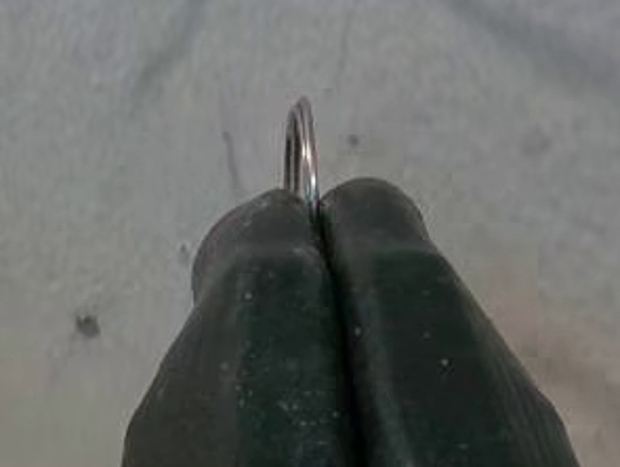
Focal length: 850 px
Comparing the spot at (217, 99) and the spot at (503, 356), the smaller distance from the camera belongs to the spot at (503, 356).
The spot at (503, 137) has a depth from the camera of 143 mm.
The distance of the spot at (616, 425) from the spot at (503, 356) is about 95 mm.
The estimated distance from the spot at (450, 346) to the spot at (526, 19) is 81 mm.
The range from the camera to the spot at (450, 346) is 67 mm.
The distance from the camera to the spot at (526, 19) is 132 mm.
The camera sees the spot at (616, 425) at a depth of 154 mm.
